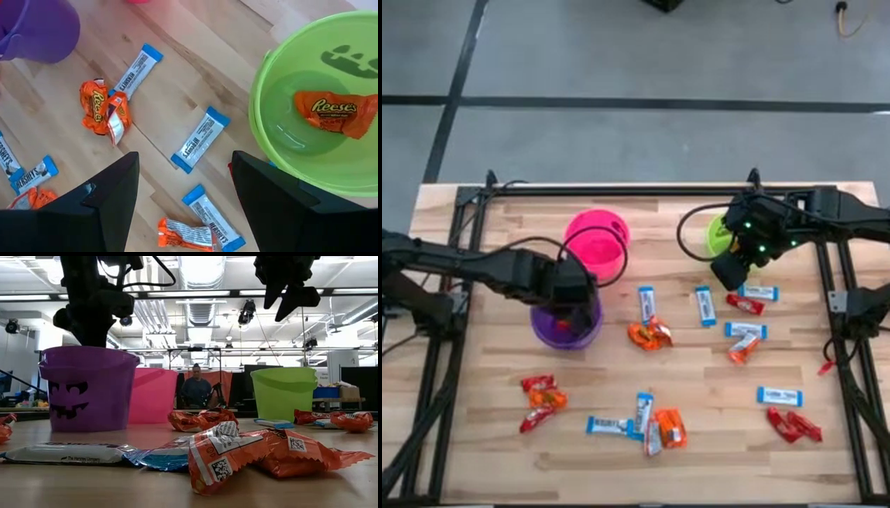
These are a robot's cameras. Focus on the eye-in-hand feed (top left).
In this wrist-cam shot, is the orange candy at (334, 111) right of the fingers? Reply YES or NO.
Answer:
YES
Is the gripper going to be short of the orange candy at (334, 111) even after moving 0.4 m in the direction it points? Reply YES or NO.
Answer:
NO
